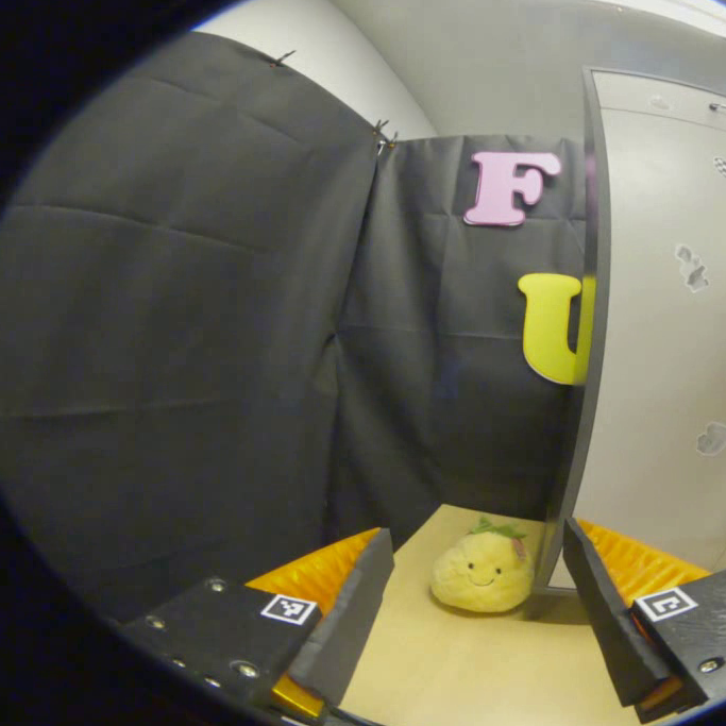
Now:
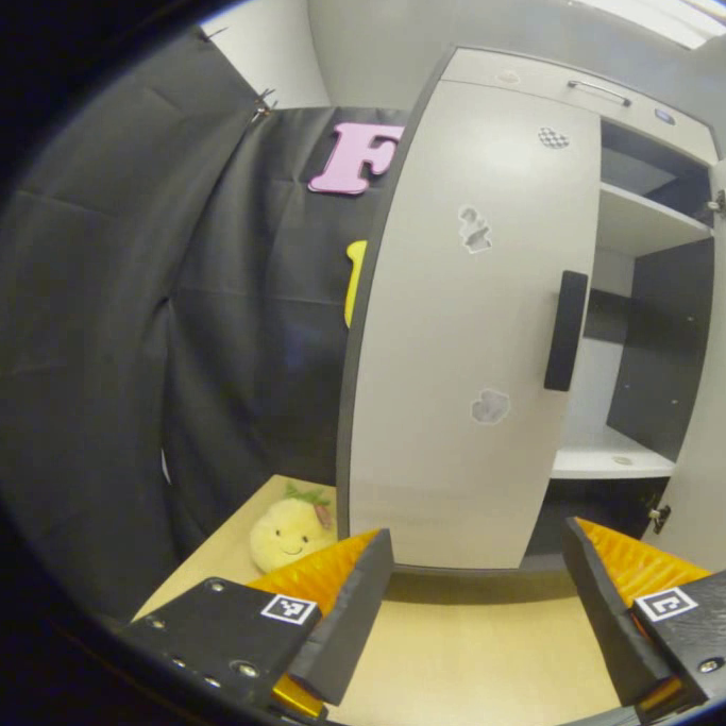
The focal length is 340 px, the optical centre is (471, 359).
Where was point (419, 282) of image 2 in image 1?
[651, 322]
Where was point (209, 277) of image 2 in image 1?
[375, 314]
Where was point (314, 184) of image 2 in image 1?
[469, 217]
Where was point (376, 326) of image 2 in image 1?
[612, 367]
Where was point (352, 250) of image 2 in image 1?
[523, 283]
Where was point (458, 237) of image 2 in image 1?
[680, 277]
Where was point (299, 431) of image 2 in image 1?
[474, 465]
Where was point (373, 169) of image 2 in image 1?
[525, 199]
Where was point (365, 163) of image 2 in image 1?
[515, 193]
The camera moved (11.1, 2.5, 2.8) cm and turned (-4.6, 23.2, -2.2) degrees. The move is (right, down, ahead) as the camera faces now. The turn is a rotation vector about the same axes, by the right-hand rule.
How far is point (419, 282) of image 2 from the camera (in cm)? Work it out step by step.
Same point in image 1: (651, 322)
Lens distortion: too large to triangulate
Depth by eye ~ 36.1 cm
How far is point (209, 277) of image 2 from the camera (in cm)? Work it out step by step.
Same point in image 1: (375, 314)
Lens distortion: too large to triangulate
Depth by eye ~ 69.9 cm
